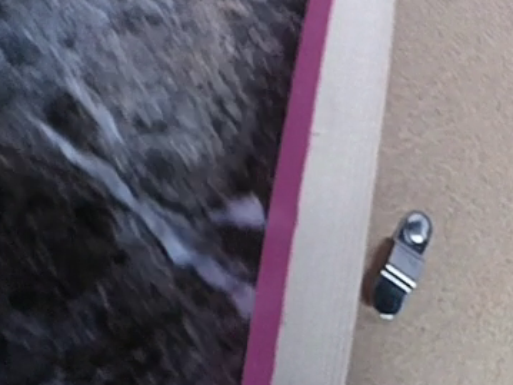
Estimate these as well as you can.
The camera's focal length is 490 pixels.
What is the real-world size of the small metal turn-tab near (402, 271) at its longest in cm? 2.5 cm
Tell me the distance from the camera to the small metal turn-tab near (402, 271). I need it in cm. 10.8 cm
